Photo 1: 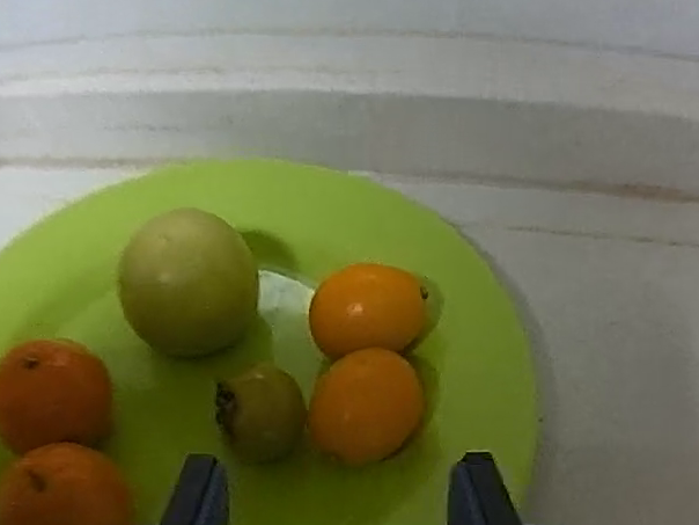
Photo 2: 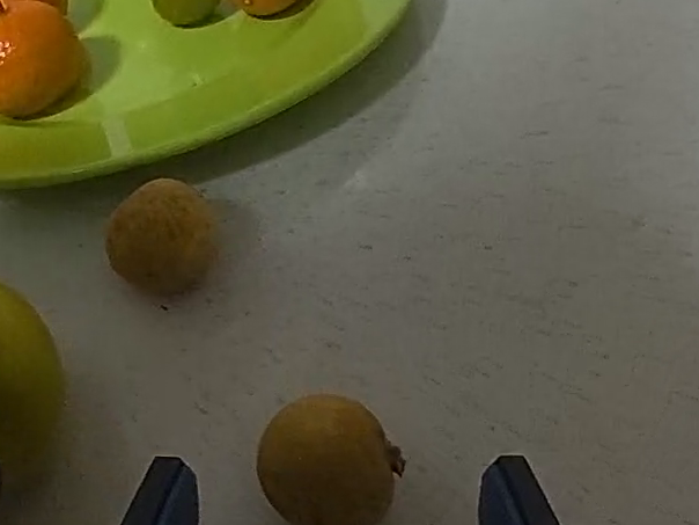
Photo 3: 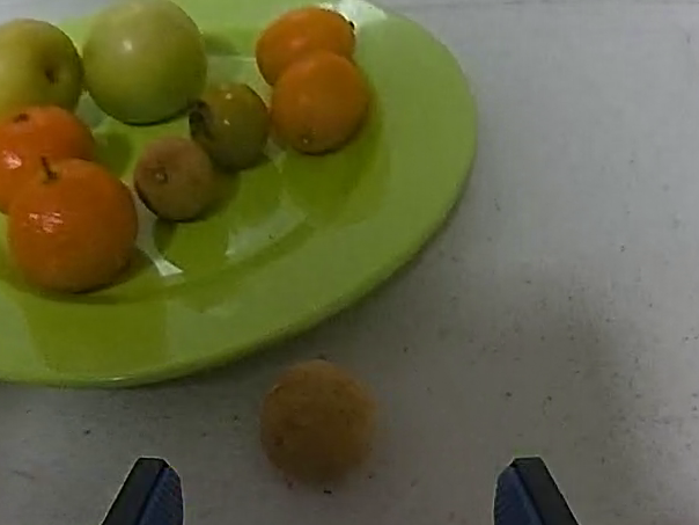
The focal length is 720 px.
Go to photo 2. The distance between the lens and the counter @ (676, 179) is 19.3 centimetres.
